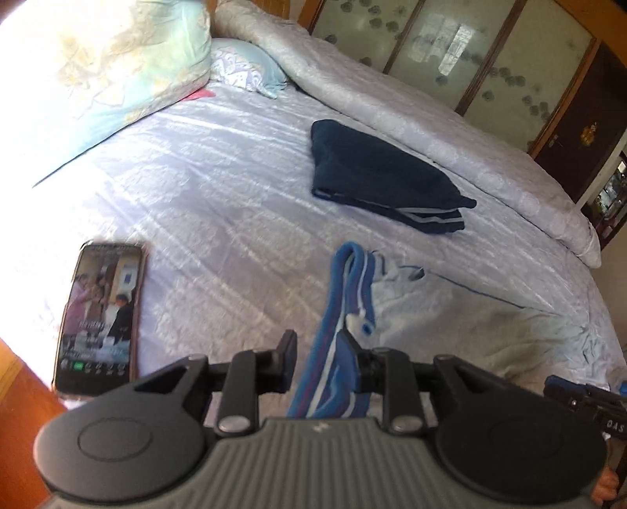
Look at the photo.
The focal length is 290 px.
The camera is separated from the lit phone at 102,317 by 199 mm.
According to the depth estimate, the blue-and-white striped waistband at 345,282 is 333 mm from the camera.
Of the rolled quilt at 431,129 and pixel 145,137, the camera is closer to pixel 145,137.
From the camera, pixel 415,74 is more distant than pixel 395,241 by 1296 mm.
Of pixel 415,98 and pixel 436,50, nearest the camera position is pixel 415,98.
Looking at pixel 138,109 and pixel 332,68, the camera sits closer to pixel 138,109.
